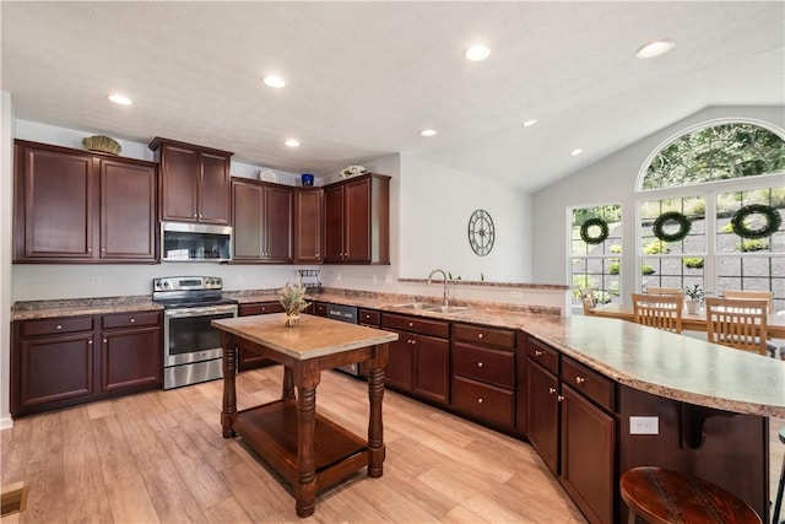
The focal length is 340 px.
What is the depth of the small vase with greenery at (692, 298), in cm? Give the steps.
Edges: (693, 284), (697, 312)
True span ≈ 35.6 cm
Span in pixels = √((697 − 693)² + (312 − 284)²) = 28 px
Depth = focal length × true span / span in pixels = 340 × 35.6 / 28 = 432.3 cm
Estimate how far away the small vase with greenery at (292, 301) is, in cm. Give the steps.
Edges: (286, 282), (295, 325)
True span ≈ 33.3 cm
Span in pixels = √((295 − 286)² + (325 − 282)²) = 44 px
Depth = focal length × true span / span in pixels = 340 × 33.3 / 44 = 257.3 cm
